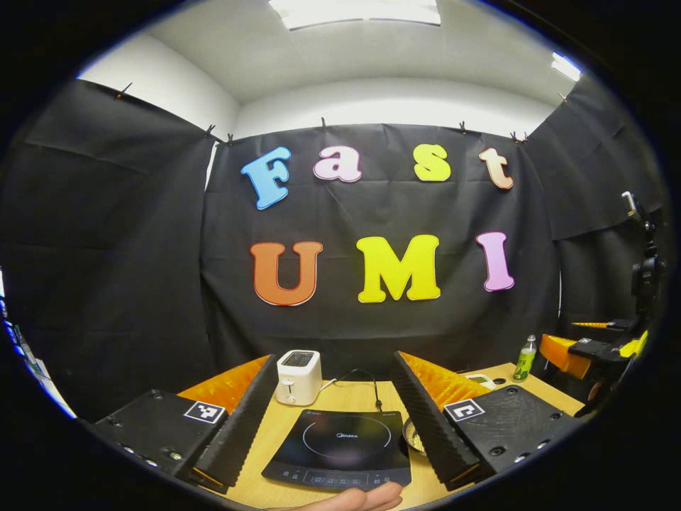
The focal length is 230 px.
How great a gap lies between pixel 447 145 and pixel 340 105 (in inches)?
44.75

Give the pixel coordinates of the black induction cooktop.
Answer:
(340, 446)

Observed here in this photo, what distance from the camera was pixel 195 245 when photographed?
88.0cm

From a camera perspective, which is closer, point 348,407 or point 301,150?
point 348,407

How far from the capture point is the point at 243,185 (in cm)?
98.9

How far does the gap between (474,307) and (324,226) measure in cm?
73.9

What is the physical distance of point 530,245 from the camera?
79.0 centimetres

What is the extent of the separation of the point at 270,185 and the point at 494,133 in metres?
1.530

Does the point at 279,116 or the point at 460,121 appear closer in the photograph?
the point at 460,121

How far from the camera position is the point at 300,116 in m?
1.633

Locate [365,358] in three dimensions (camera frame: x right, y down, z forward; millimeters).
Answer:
(103, 471, 830)

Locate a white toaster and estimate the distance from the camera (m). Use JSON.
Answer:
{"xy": [298, 376], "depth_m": 0.536}

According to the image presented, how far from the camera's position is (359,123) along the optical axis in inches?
43.30

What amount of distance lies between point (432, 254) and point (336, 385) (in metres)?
0.691

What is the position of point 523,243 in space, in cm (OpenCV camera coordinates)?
(85.3, -7.0, 80.7)

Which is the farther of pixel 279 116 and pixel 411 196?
pixel 279 116

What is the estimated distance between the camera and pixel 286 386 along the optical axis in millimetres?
531

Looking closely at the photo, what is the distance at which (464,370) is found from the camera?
0.724 m

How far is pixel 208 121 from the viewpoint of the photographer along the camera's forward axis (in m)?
1.444
